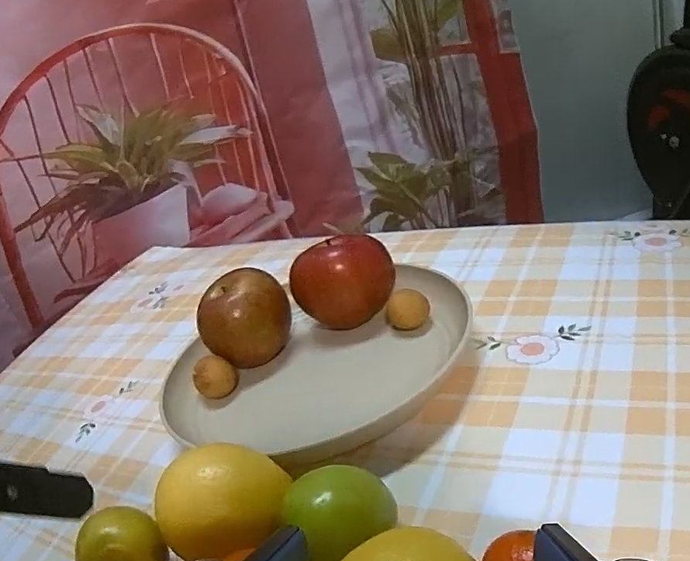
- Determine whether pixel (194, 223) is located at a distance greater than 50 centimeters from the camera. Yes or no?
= yes
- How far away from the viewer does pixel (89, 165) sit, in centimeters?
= 73.2
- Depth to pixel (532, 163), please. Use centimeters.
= 107.4
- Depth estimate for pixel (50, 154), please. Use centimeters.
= 70.0
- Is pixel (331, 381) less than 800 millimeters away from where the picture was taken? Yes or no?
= yes
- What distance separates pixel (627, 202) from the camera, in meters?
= 1.546
